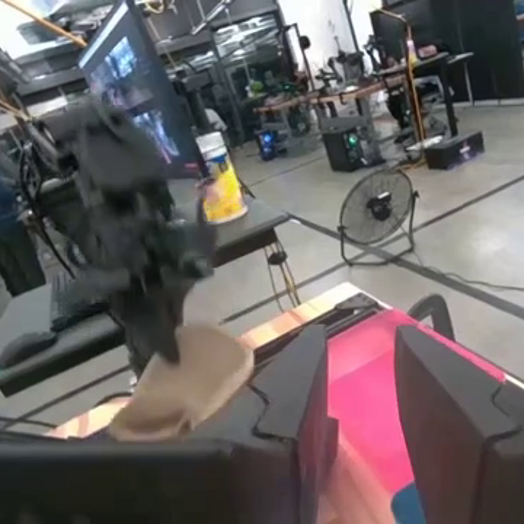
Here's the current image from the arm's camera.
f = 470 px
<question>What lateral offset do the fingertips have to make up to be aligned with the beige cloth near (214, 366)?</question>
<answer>10.8 cm to the left</answer>
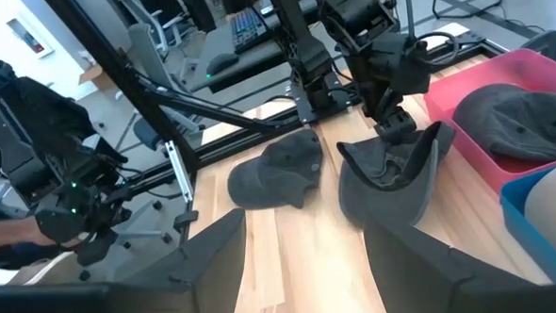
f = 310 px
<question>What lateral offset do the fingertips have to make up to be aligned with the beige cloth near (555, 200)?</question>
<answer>31.0 cm to the right</answer>
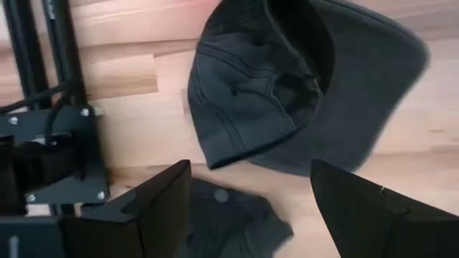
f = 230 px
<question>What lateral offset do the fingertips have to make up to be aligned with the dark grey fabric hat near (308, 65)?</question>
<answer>6.2 cm to the right</answer>
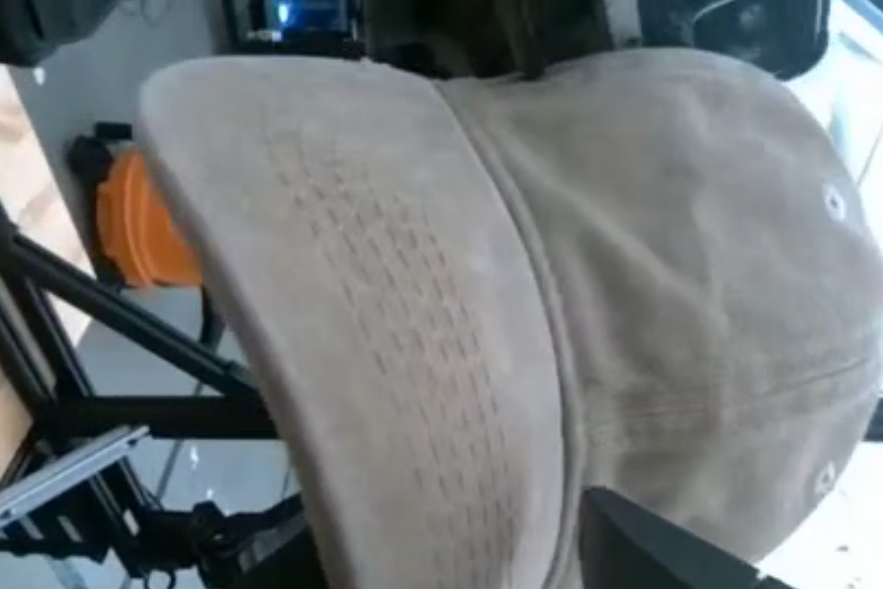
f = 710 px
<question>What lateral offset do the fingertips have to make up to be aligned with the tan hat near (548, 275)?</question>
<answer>1.1 cm to the right</answer>
